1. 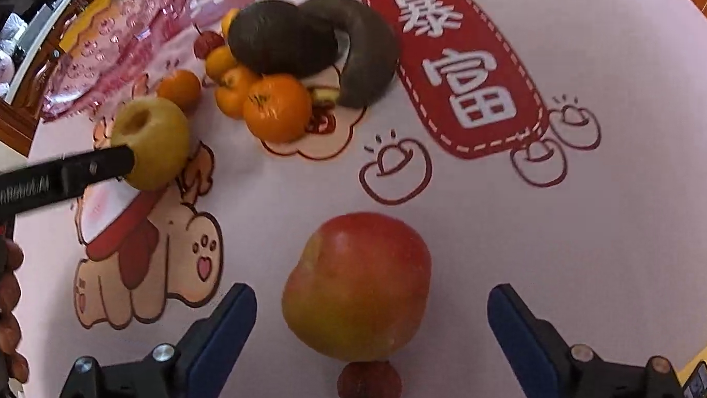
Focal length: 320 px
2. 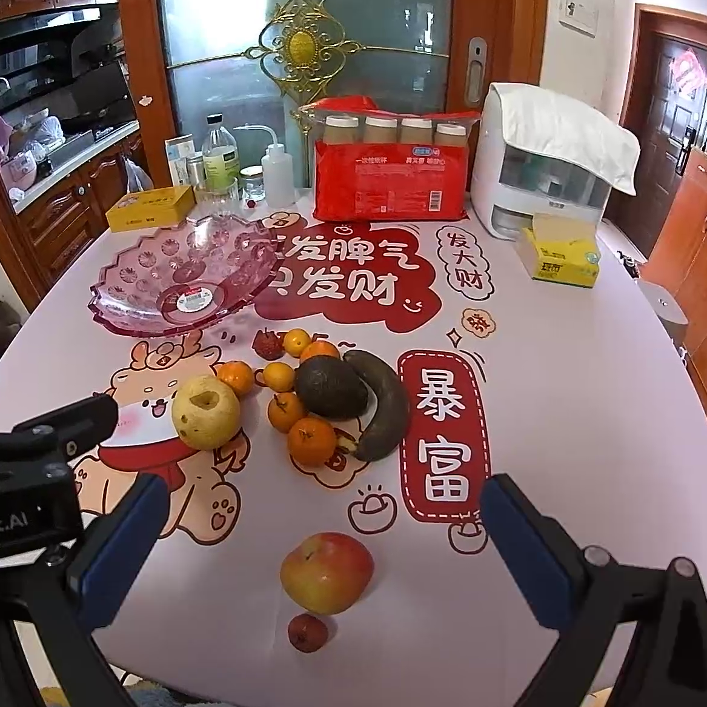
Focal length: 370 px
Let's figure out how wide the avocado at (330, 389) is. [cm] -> Roughly 7.5cm.
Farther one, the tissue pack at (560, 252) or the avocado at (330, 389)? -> It would be the tissue pack.
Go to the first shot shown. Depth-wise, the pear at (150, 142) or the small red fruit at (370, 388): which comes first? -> The small red fruit is closer to the camera.
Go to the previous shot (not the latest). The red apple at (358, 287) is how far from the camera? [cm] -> The depth is 11.3cm.
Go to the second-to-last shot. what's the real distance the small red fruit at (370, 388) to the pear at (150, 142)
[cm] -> They're about 19.7cm apart.
